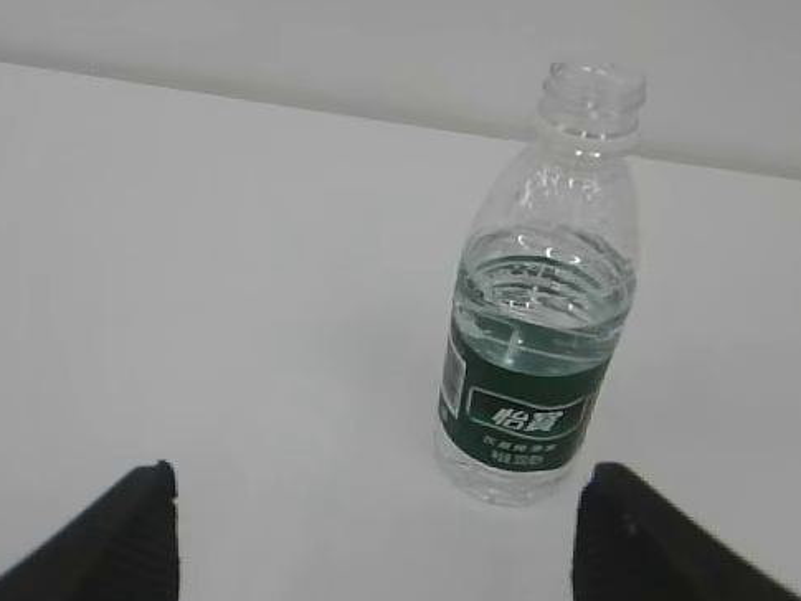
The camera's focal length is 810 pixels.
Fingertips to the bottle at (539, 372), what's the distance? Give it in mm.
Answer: Distance is 163 millimetres.
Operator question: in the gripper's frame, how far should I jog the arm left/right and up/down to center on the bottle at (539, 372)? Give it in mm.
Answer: It's 59 millimetres to the right and 55 millimetres down in the gripper's frame.
